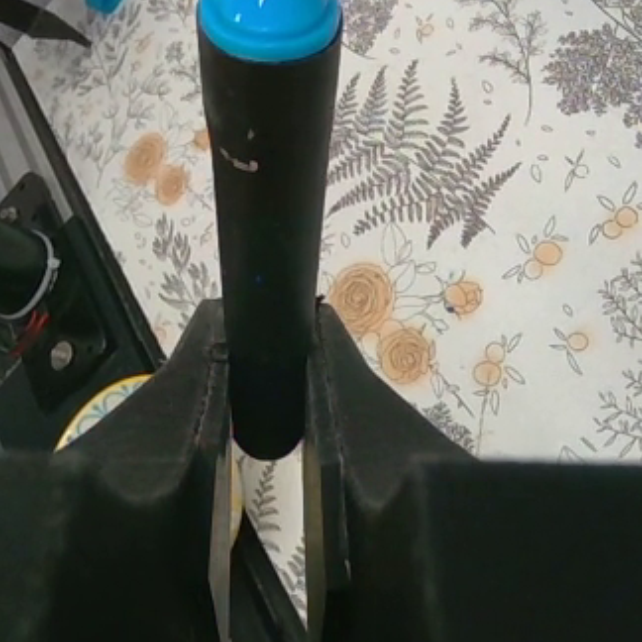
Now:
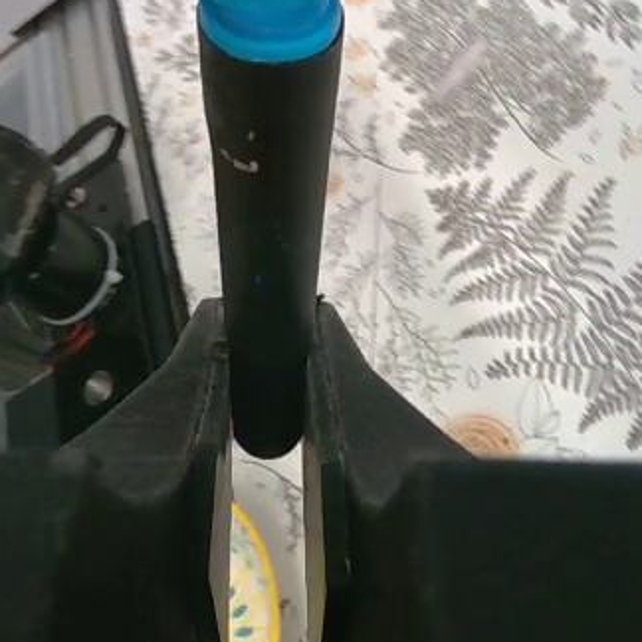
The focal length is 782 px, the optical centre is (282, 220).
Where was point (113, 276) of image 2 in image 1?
[53, 262]
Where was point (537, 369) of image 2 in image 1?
[390, 215]
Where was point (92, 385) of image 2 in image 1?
[55, 354]
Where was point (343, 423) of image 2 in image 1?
on the gripper
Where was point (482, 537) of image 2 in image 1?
on the gripper
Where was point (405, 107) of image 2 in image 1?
hidden
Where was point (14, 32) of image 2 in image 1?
out of view
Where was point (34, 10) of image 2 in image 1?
out of view
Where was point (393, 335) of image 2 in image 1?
hidden
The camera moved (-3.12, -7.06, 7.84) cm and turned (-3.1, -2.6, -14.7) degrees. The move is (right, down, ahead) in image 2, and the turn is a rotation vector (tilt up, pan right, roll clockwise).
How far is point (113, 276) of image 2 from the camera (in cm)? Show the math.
Same point in image 1: (53, 262)
Lens distortion: small
Without the rotation = (53, 262) rotated by (3.1, 2.6, 14.7) degrees = (93, 166)
Parallax in y = 166 - 276 = -110 px
Pixels from centre = 166 - 220 = -54 px
Depth = (focal length · move down - pixels from centre · move ahead) / parallax = (782 · (-7.06) - (-54) · 7.84) / (-110) = (-5520.92 - (-423.36)) / (-110) = -5097.56 / (-110) = 46.3 cm
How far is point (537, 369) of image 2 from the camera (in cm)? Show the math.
Same point in image 1: (390, 215)
Lens distortion: small
Without the rotation = (390, 215) rotated by (3.1, 2.6, 14.7) degrees = (429, 205)
Parallax in y = 205 - 369 = -164 px
Pixels from centre = 205 - 220 = -15 px
Depth = (focal length · move down - pixels from centre · move ahead) / parallax = (782 · (-7.06) - (-15) · 7.84) / (-164) = (-5520.92 - (-117.6)) / (-164) = -5403.32 / (-164) = 32.9 cm
